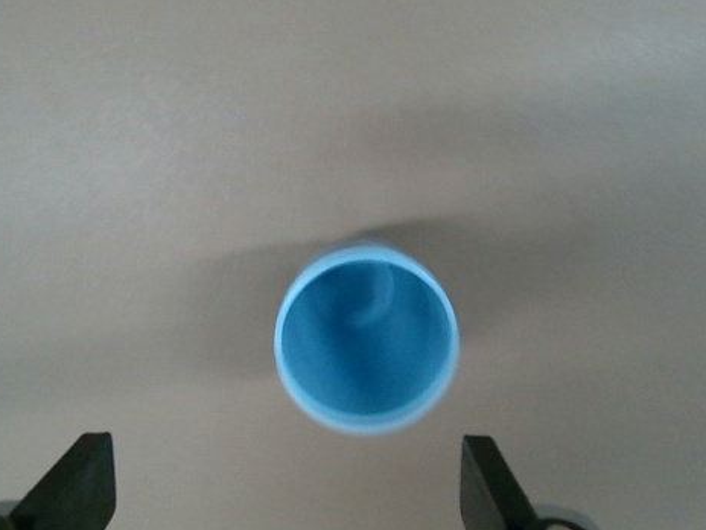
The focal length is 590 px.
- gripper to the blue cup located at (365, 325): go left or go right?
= right
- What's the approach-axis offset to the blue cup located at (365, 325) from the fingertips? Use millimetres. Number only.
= 178
